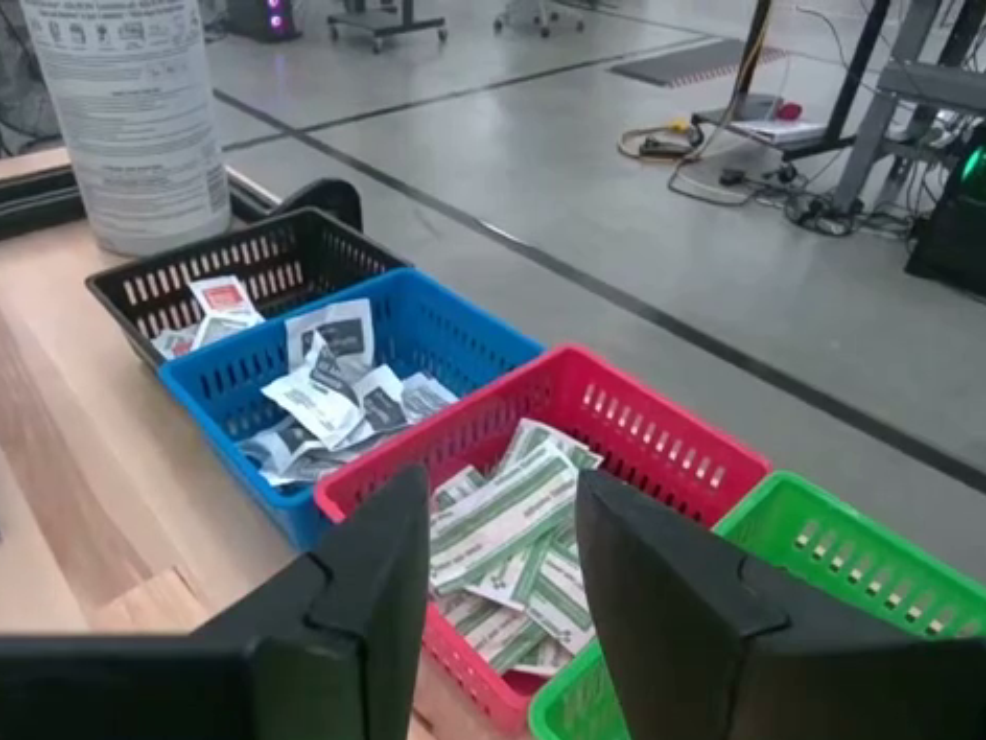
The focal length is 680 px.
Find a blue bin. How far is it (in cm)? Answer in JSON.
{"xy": [441, 337], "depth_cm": 38.1}
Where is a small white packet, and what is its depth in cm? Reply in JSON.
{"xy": [343, 320], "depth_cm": 36.4}
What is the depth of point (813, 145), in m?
2.843
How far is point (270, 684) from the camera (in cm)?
3.7
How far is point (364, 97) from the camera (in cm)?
370.2
